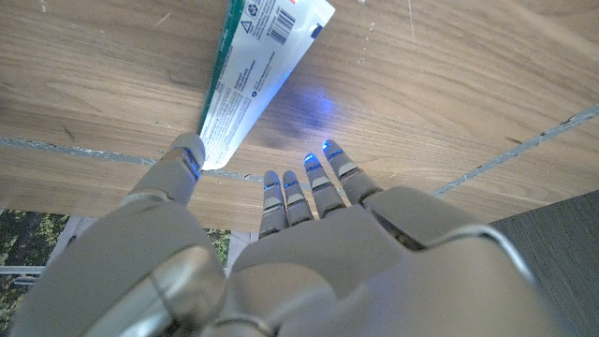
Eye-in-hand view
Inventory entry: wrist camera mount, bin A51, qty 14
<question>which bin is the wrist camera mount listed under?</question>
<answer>The wrist camera mount is listed under bin A51.</answer>
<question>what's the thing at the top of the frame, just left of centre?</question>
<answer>It's a white and green tube with a barcode and small print on it, like a toothpaste tube.</answer>
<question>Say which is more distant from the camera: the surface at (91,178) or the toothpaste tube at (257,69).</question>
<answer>The surface at (91,178) is the more distant one.</answer>
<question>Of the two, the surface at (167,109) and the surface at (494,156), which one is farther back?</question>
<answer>The surface at (494,156) is further away.</answer>
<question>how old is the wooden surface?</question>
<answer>Can't tell from the photo.</answer>
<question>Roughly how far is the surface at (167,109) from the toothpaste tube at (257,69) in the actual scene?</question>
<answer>Approximately 10.8cm.</answer>
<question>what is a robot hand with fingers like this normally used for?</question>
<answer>It's normally used for grasping and handling objects.</answer>
